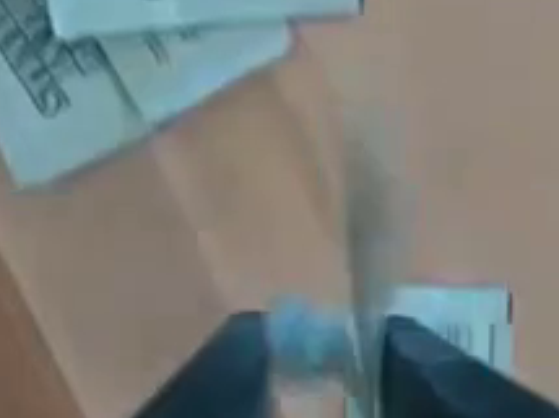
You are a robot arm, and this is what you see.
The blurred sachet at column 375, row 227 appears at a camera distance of 17.9 centimeters.
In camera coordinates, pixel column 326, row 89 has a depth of 17.5 centimeters.
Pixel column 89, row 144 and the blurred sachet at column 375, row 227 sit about 6.4 centimeters from each other.
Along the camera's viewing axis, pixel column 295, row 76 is 17.5 centimeters out.
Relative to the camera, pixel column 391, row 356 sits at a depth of 9.6 centimeters.
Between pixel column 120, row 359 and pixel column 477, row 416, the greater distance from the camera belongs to pixel column 120, row 359.
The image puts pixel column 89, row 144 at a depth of 18.1 centimeters.
